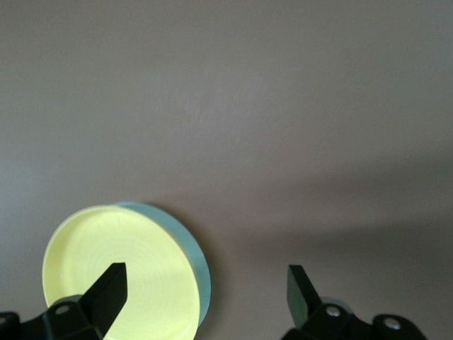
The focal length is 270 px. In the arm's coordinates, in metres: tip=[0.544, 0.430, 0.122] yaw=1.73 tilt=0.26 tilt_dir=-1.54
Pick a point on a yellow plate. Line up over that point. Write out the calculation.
Yellow plate: pixel (102, 235)
Going straight down, the gripper lands at: (247, 218)
Offset right in the picture ≈ -0.163 m
Offset up in the picture ≈ -0.023 m
Picture right, in the arm's axes = (cos(yaw), sin(yaw)) = (cos(1.73), sin(1.73)) = (-0.159, 0.987)
Picture up, in the arm's axes = (-sin(yaw), cos(yaw)) = (-0.987, -0.159)
Move = offset right × picture right + offset up × picture up = -0.163 × (-0.159, 0.987) + (-0.023) × (-0.987, -0.159) = (0.049, -0.157) m
New position = tip + move = (0.544, 0.430) + (0.049, -0.157) = (0.593, 0.273) m
Distance to move = √(0.049² + (-0.157)²) = 0.164 m
Lined up before moving (within 0.02 m)? 0.164 ≥ 0.02, so no
